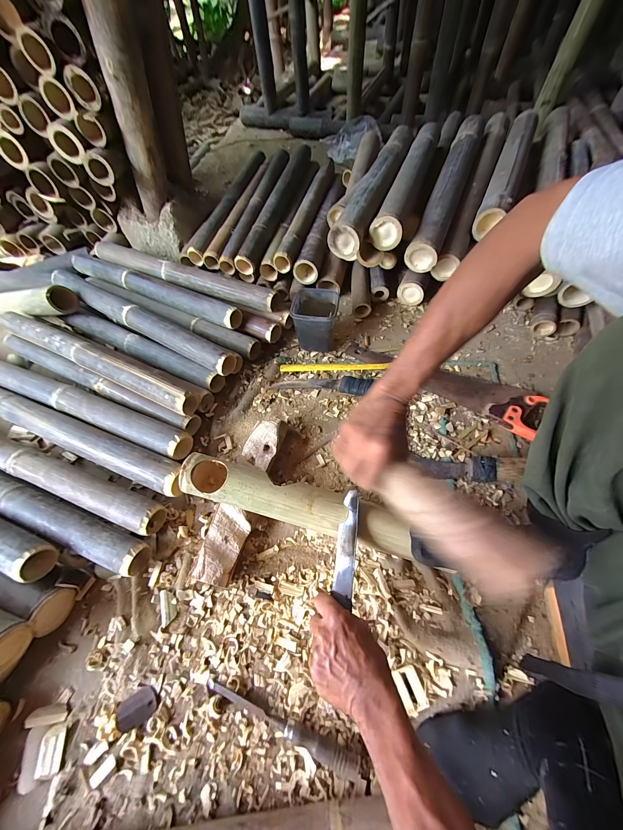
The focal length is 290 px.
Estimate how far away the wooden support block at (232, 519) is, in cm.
58.5
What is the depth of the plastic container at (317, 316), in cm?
75.8
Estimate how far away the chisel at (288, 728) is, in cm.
43.3
